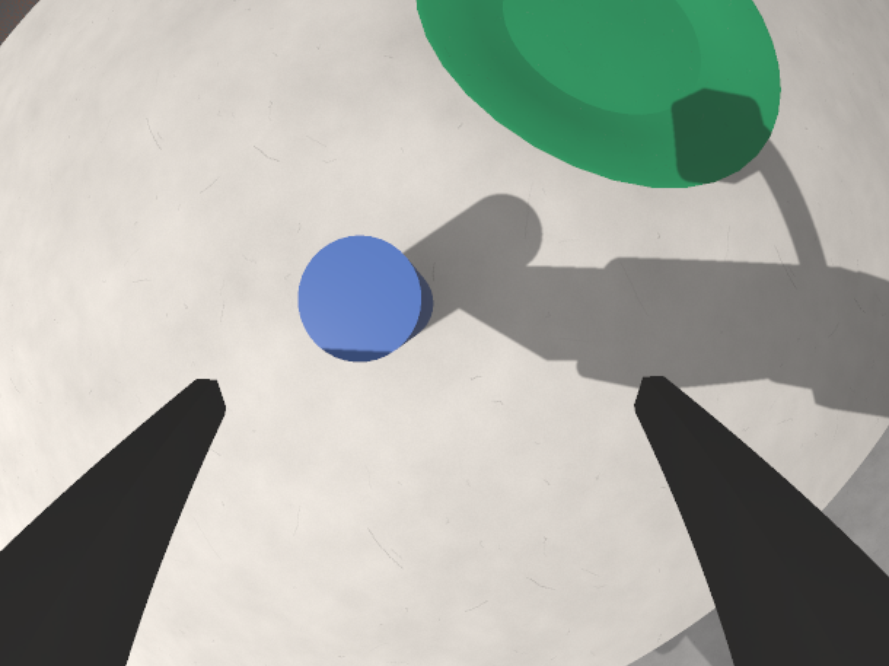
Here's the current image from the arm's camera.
From the lens, the cylinder at <363, 299> is about 10.2 centimetres away.
The plate at <601, 37> is positioned to the gripper's right.
The straight-line distance between the gripper tips and pixel <308, 350> is 9.9 centimetres.
